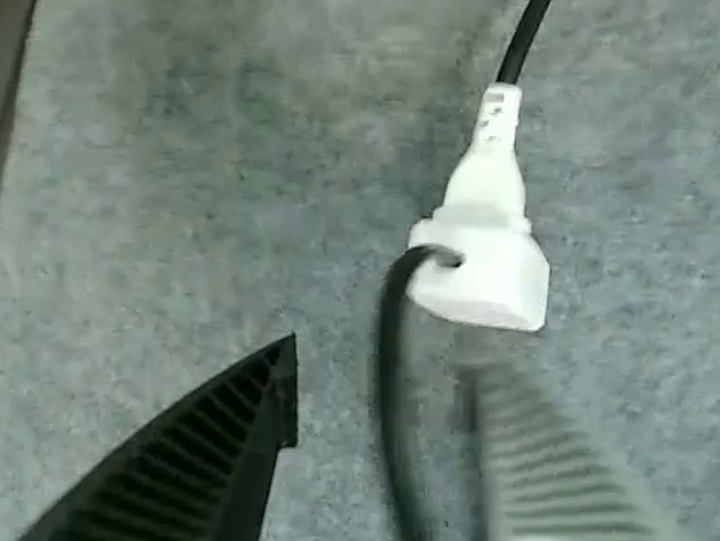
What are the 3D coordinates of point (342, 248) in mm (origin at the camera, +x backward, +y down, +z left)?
(-223, -7, 6)

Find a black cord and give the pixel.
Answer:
[396, 425]

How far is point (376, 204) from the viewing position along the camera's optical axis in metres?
0.219

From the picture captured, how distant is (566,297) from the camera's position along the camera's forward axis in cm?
19.8

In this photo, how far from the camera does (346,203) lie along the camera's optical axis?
223 mm

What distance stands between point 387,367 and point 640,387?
0.071 metres

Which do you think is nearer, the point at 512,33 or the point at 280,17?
the point at 512,33

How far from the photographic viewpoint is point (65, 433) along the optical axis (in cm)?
26.5

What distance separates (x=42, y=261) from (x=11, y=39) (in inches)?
3.70

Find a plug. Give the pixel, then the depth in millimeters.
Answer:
(493,169), 182 millimeters

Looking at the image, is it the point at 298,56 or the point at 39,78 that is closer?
the point at 298,56

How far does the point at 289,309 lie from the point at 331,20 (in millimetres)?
96

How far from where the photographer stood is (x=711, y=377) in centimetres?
18.5

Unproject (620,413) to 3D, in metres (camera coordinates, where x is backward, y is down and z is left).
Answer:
(-0.193, 0.038, -0.070)

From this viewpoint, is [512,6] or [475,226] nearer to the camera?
[475,226]

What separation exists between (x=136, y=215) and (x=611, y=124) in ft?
0.537

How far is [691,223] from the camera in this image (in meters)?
0.187

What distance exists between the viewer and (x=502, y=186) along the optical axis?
181 millimetres

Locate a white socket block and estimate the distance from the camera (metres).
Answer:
(484, 279), 0.174 metres

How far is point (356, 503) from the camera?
221 millimetres
